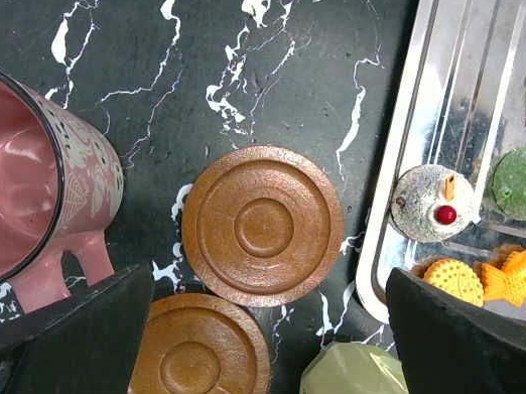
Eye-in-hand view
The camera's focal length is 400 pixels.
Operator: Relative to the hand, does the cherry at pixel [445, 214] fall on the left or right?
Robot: right
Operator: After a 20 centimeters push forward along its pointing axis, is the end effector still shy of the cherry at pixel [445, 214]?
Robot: no
